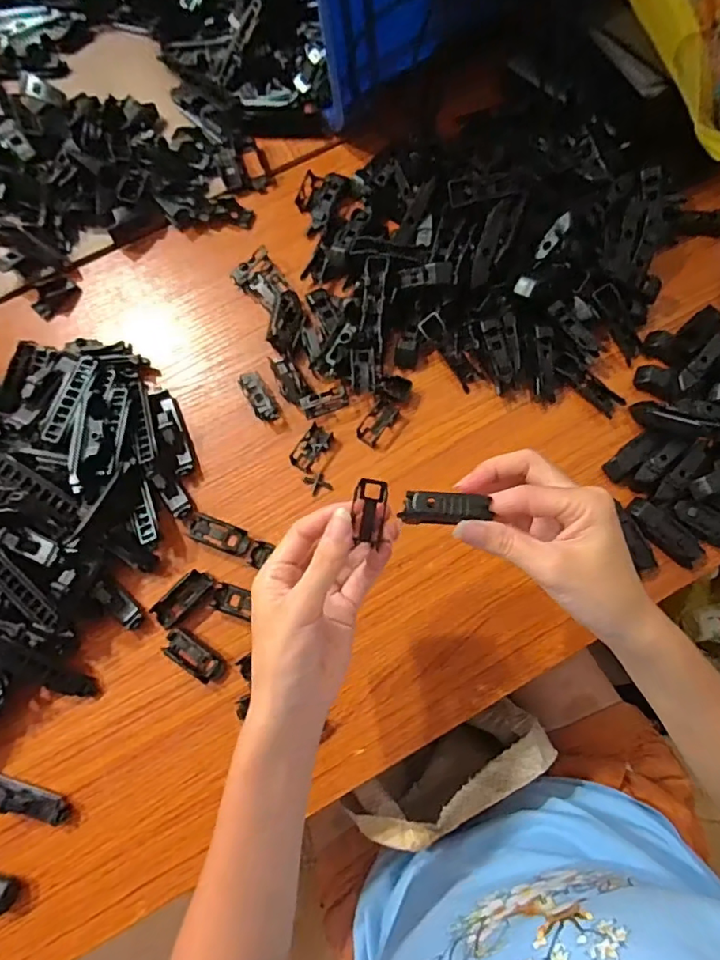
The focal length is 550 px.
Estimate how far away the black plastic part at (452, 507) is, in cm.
28.7
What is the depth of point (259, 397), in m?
0.444
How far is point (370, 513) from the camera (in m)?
0.309
